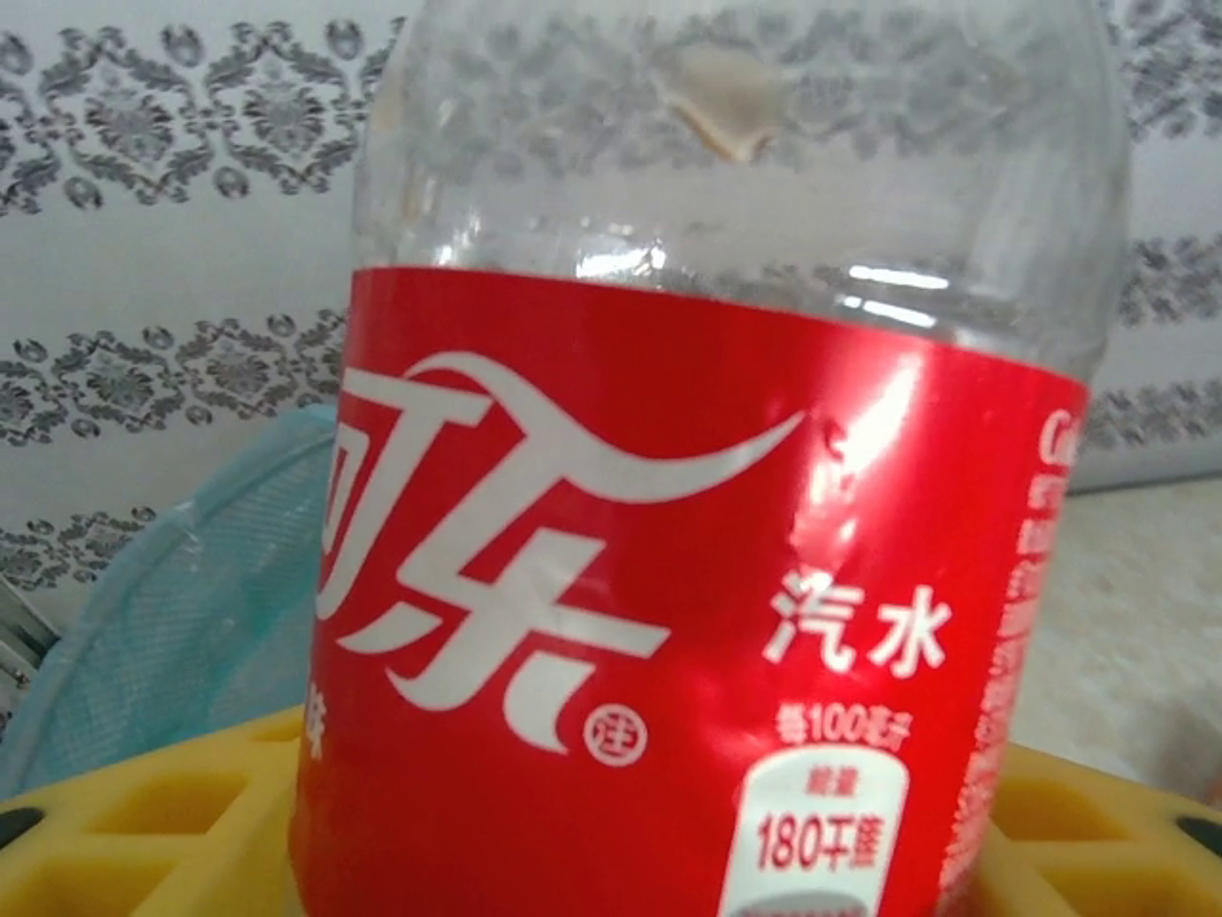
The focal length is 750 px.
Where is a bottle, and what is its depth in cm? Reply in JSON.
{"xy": [707, 574], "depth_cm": 4.8}
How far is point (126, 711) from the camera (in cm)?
22.4
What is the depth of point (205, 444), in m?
0.434
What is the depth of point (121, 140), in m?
0.304
